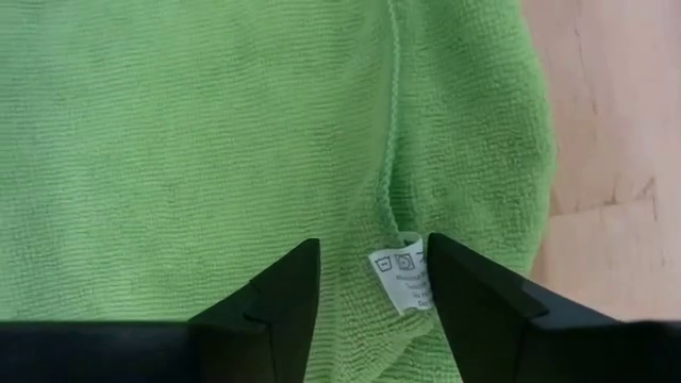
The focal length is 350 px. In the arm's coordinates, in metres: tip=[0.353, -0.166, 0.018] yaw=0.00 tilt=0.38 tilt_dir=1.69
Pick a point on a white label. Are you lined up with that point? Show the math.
White label: pixel (403, 279)
Spot straight below the gripper: (375, 255)
Error right in the picture ~ 0.009 m
Error up in the picture ~ -0.007 m
Picture right, in the arm's axes = (cos(yaw), sin(yaw)) = (cos(0.00), sin(0.00)) = (1.000, 0.000)
Picture up, in the arm's axes = (-sin(yaw), cos(yaw)) = (0.000, 1.000)
Move = error right * picture right + error up * picture up = 0.009 * (1.000, 0.000) + (-0.007) * (0.000, 1.000) = (0.009, -0.007) m
Goal = tip + move = (0.353, -0.166) + (0.009, -0.007) = (0.362, -0.173) m
Distance to move = sqrt(0.009**2 + (-0.007)**2) = 0.011 m
Lined up (within 0.02 m)? 0.011 < 0.02, so yes
